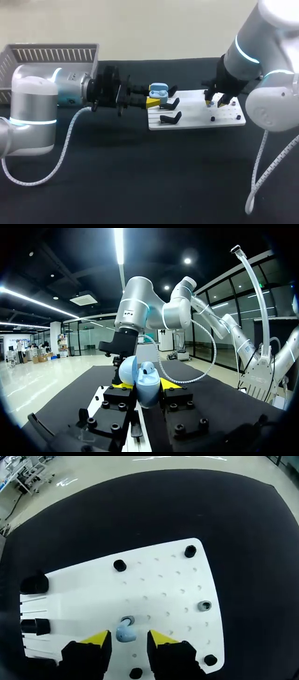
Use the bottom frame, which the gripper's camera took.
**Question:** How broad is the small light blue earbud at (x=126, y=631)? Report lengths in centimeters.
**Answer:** Something like 1.6 centimeters.

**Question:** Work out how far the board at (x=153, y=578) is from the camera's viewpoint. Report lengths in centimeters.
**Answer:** Approximately 14.6 centimeters.

